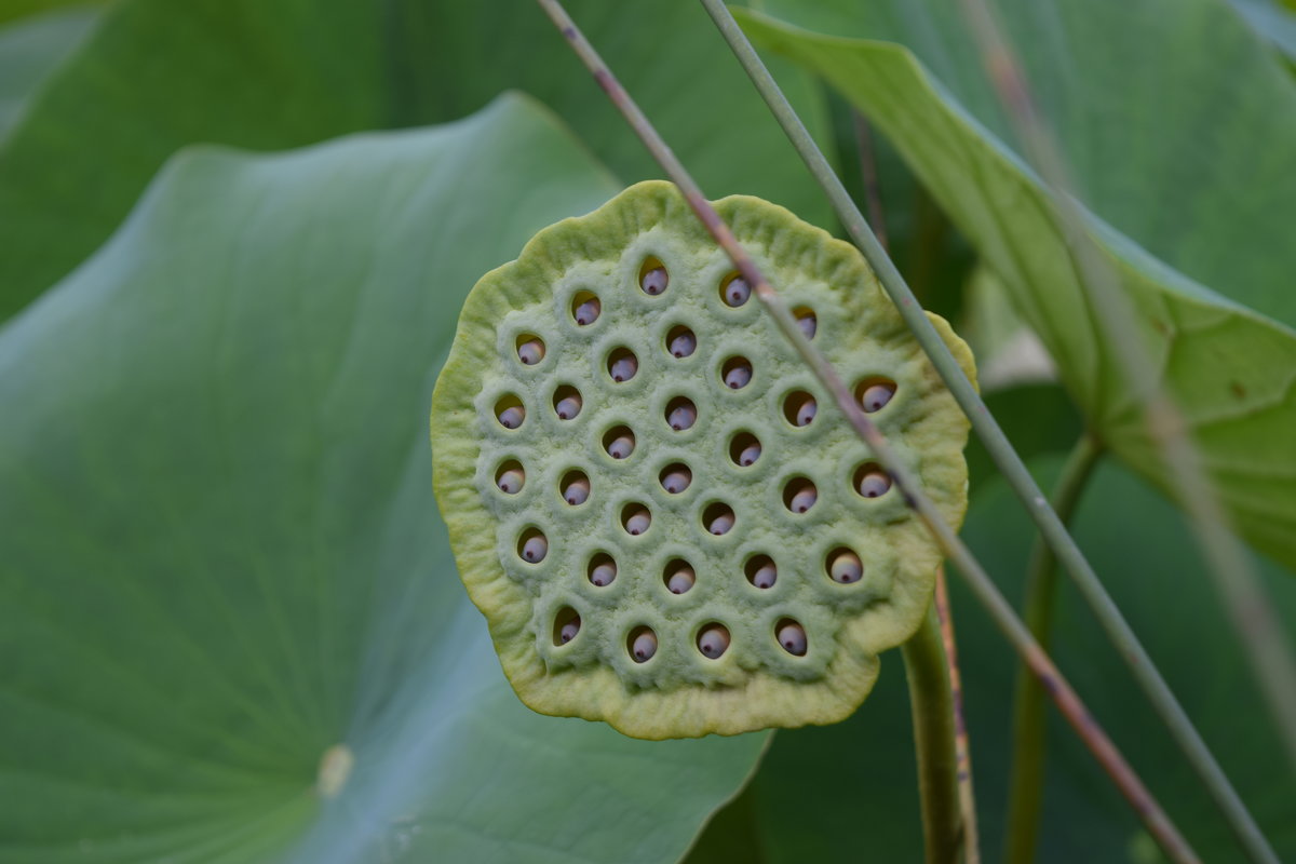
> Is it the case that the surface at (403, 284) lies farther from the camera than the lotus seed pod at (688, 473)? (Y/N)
Y
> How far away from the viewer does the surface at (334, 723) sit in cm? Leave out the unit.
44.2
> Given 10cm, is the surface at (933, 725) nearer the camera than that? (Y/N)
N
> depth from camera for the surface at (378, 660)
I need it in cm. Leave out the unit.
44.0
